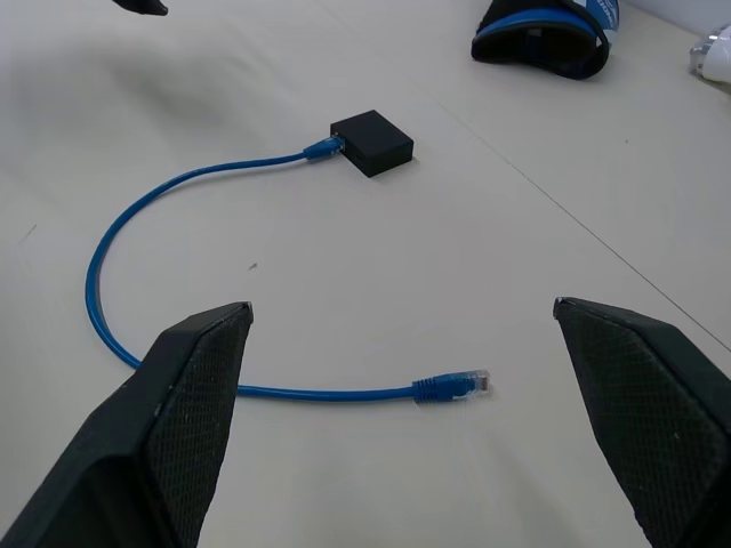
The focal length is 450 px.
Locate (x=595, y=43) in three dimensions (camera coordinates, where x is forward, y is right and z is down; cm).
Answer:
(43.8, 22.8, -22.6)

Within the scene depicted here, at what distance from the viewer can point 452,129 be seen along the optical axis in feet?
1.283

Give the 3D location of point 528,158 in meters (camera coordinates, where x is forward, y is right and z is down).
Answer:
(0.373, 0.137, -0.097)

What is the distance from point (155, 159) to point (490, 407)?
0.291 metres

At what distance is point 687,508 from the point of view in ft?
0.204

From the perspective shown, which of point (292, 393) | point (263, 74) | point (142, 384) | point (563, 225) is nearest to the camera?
point (142, 384)

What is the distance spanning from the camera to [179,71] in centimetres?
42.0

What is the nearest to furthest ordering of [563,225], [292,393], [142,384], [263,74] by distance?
[142,384] < [292,393] < [563,225] < [263,74]

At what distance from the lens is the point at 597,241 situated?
312mm

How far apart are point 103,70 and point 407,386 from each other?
1.330ft

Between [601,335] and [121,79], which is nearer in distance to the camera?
[601,335]

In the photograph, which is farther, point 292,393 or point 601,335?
point 292,393

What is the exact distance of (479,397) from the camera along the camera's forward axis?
221mm

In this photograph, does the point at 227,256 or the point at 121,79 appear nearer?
the point at 227,256

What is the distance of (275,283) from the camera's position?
27.4cm

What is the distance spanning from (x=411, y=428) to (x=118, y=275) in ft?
0.635

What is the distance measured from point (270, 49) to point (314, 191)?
223 mm

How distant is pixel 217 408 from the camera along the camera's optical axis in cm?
7.9

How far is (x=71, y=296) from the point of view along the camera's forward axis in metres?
0.255

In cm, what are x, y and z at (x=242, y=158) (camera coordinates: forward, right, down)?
(34.6, -9.2, -9.0)

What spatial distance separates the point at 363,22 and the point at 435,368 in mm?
442

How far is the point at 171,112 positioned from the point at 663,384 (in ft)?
1.327

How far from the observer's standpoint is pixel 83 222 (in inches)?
11.54
